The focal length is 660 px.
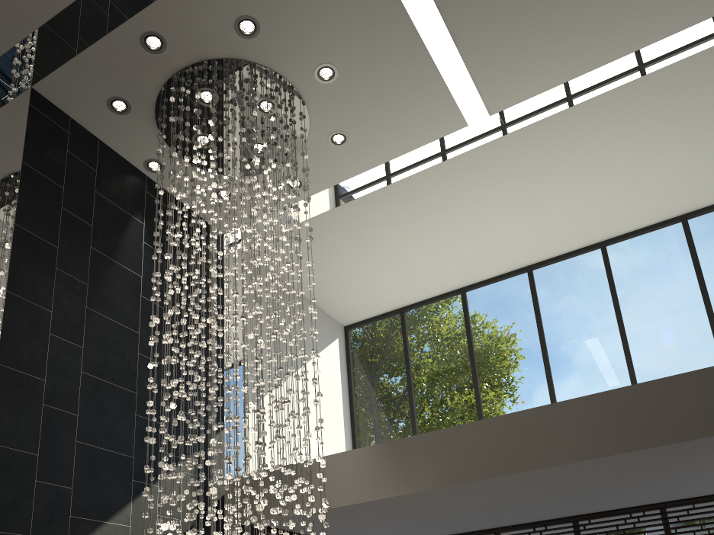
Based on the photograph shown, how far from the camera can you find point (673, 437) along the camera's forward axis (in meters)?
4.52

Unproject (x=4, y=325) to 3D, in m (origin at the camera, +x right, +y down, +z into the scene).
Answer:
(-2.42, 0.39, 4.51)

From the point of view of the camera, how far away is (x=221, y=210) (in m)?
7.07

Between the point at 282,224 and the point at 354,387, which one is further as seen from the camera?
the point at 354,387

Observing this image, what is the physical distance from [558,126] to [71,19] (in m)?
4.07

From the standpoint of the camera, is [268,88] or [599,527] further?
[599,527]

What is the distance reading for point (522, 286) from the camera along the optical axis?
8296 millimetres

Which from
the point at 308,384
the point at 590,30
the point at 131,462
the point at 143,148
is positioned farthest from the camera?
the point at 308,384

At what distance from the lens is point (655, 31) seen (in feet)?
18.7

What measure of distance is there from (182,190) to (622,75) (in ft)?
13.3

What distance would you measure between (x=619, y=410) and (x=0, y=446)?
4.32 m

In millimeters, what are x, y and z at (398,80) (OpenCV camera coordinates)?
(337, -1475, 5887)

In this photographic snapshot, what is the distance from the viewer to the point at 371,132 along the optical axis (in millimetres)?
6342

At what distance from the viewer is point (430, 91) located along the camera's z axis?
19.7 feet

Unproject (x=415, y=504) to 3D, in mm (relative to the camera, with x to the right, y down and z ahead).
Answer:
(535, 2112, 5657)

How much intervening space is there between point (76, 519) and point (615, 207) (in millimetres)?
6207

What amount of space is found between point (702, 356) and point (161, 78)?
5.80m

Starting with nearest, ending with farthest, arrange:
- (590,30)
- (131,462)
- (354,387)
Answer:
(131,462), (590,30), (354,387)

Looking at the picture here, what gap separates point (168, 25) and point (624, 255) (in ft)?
17.6

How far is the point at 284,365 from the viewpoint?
757cm

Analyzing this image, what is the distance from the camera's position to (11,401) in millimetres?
4312

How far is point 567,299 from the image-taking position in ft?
26.0
